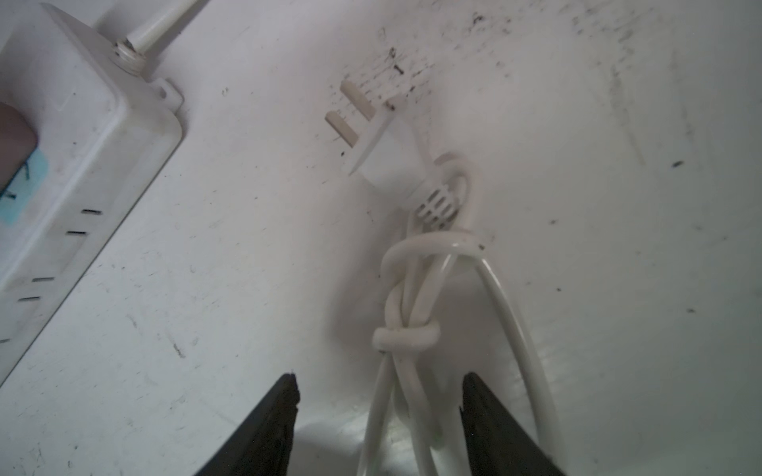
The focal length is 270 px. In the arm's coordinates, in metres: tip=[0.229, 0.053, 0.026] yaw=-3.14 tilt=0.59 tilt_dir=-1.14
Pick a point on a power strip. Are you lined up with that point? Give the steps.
Power strip: pixel (82, 136)
Spot straight below the gripper: (385, 371)
Error right in the picture ≈ -0.127 m
Error up in the picture ≈ 0.090 m
Picture right, in the arm's axes = (cos(yaw), sin(yaw)) = (cos(-3.14), sin(-3.14)) = (-1.000, -0.002)
Picture up, in the arm's axes = (-sin(yaw), cos(yaw)) = (0.002, -1.000)
Move = error right × picture right + error up × picture up = -0.127 × (-1.000, -0.002) + 0.090 × (0.002, -1.000) = (0.127, -0.090) m
Target = tip + move = (0.229, 0.053) + (0.127, -0.090) = (0.356, -0.037) m
Length of the move = √(0.127² + (-0.090)²) = 0.156 m
Lined up (within 0.02 m)? 0.156 ≥ 0.02, so no
